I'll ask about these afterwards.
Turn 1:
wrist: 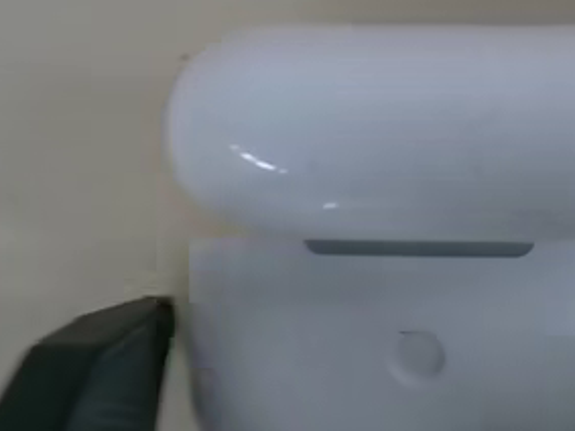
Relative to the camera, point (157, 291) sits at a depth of 10.6 cm.
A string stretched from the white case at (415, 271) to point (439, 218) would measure 0.9 cm.
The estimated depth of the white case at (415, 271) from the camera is 8.4 cm.
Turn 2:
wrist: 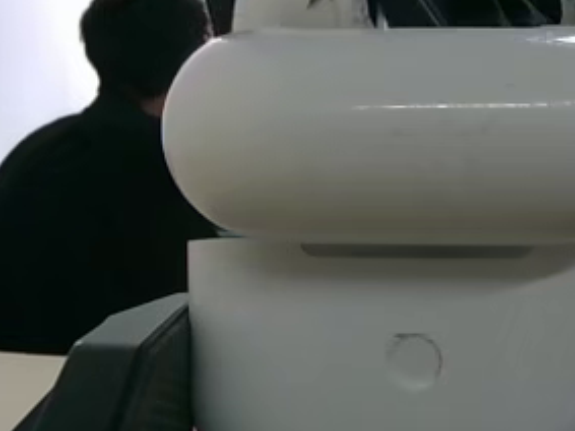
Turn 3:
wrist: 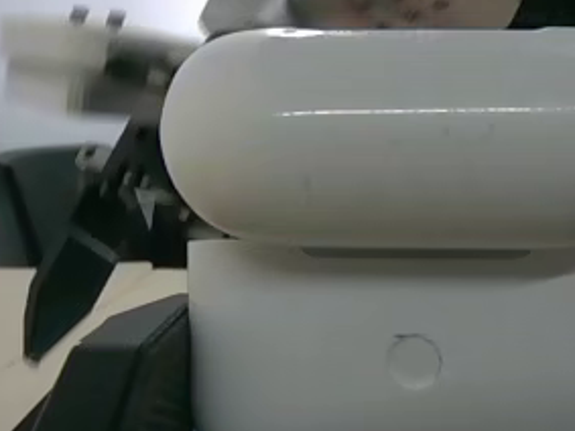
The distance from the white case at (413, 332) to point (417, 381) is 0.5 cm.
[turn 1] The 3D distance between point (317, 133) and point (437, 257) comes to 2.0 cm.
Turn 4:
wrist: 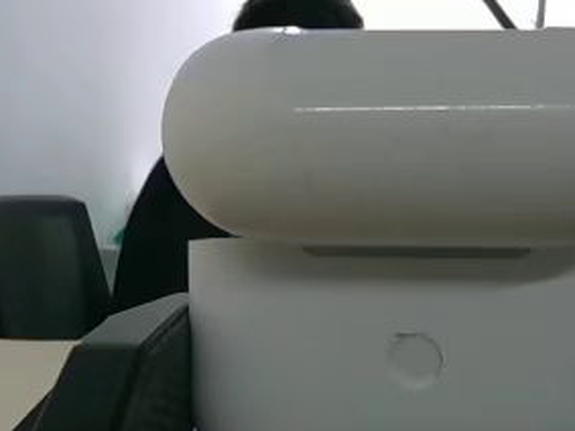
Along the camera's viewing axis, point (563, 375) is 8.1 cm out.
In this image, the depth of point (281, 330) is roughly 8.5 cm.
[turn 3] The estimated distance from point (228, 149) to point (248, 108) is 0.4 cm.
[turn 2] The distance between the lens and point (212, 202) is 8.4 cm.
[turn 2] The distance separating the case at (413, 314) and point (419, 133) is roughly 2.1 cm.
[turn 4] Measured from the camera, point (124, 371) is 7.4 cm away.
